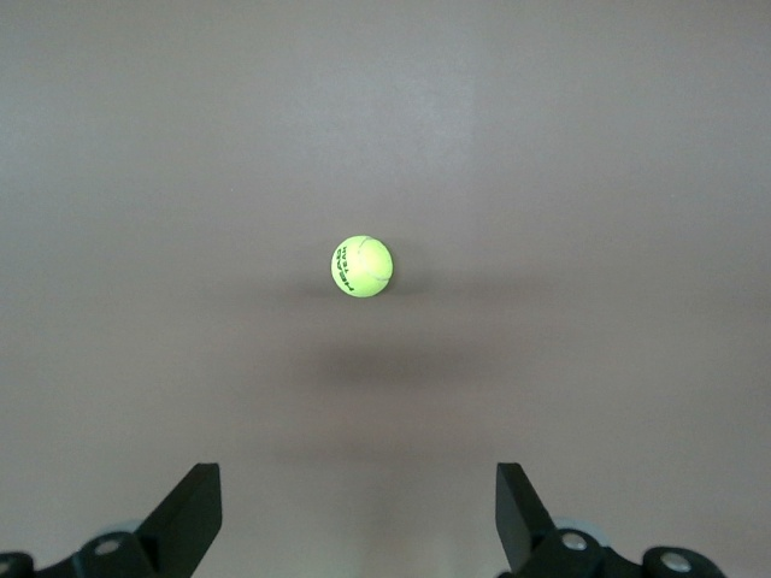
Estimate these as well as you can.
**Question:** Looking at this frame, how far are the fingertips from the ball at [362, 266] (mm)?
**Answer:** 334 mm

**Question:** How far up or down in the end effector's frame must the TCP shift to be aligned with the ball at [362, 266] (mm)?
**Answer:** 62 mm up

